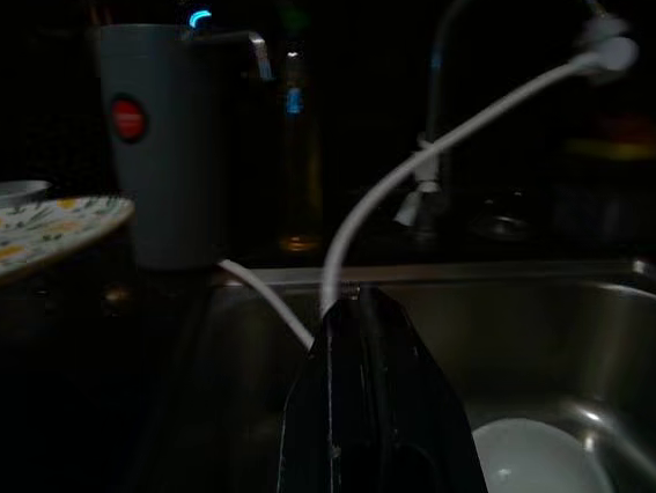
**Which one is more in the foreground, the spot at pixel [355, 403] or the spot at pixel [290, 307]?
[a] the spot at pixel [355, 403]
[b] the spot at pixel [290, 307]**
a

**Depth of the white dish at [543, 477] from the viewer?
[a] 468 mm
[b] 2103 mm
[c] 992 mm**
a

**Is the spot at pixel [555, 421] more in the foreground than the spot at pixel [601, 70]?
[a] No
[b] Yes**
a

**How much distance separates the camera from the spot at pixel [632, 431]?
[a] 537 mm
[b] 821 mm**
a

